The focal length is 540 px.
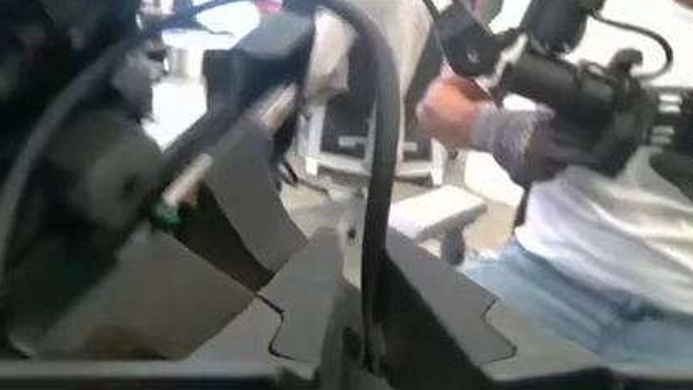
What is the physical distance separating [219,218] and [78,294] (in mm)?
32

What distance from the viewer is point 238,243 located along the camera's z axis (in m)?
0.119

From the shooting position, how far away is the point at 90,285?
4.04 inches

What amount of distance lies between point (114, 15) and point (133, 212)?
4.3 centimetres

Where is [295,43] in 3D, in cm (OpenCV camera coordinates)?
(-1.5, -4.5, 15.7)

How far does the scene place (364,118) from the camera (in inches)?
73.47

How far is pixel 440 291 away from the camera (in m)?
0.079

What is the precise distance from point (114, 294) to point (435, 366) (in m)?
0.061

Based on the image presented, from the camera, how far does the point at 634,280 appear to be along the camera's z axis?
743 millimetres

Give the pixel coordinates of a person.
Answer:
[672,194]

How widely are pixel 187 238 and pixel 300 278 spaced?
2.15 inches

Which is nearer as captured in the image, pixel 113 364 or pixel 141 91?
pixel 113 364

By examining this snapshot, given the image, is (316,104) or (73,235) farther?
(316,104)

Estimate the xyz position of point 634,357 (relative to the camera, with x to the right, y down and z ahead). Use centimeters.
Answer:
(36.7, 20.8, 72.0)

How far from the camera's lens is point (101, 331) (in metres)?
0.096

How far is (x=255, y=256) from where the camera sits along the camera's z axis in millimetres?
119

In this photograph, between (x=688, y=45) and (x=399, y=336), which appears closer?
(x=399, y=336)

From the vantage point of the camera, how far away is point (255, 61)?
14.9cm
